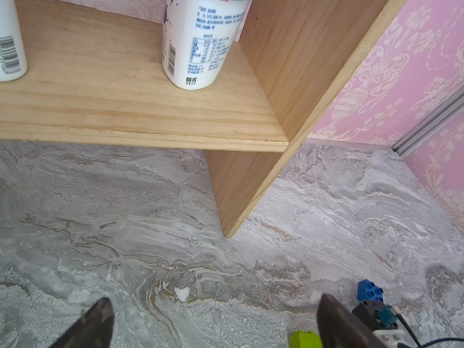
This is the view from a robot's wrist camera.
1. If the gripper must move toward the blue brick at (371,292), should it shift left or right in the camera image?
Right
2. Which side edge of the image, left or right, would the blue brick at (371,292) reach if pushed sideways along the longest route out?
Left
